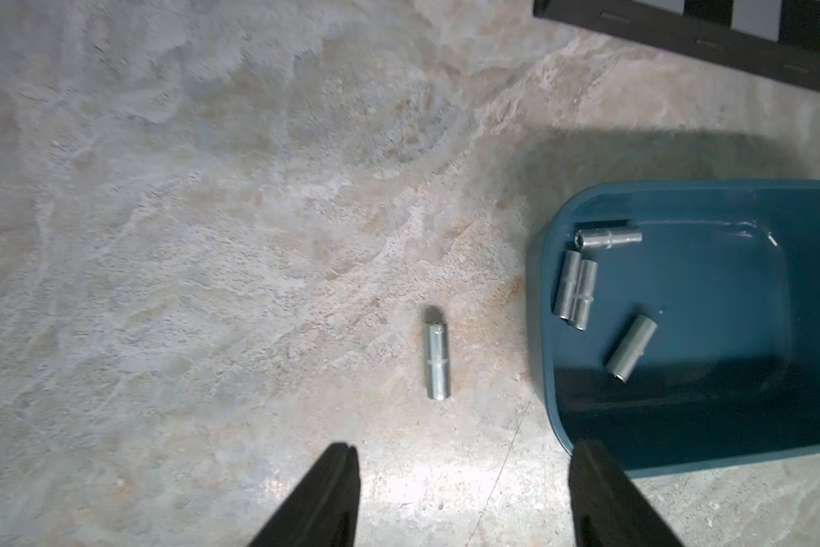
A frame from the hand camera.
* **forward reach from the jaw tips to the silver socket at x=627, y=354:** 15.5 centimetres
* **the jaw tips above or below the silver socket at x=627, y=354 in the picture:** below
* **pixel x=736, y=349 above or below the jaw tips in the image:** above
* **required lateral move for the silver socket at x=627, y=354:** right
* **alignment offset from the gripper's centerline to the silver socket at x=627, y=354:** right: 12.0 centimetres, down: 10.7 centimetres
